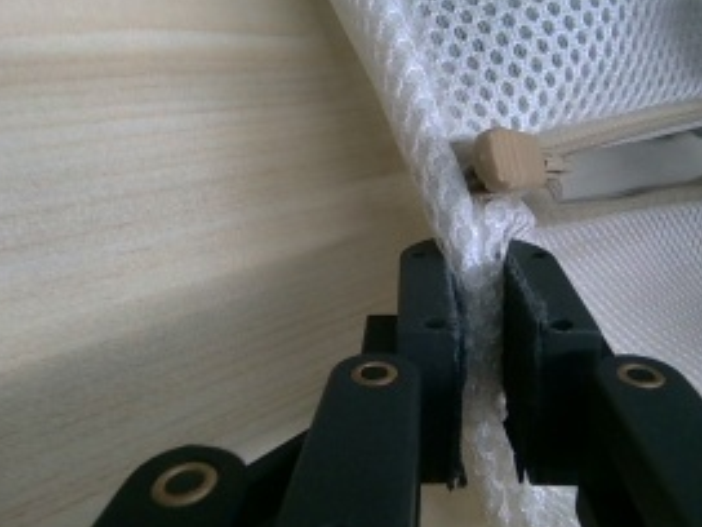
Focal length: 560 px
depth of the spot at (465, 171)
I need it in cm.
10.3 cm
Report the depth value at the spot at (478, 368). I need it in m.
0.093 m
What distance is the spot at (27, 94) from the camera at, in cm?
10.7 cm
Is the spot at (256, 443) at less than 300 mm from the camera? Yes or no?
yes
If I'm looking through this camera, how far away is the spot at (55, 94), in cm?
11.0 cm
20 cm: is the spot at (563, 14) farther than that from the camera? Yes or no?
no
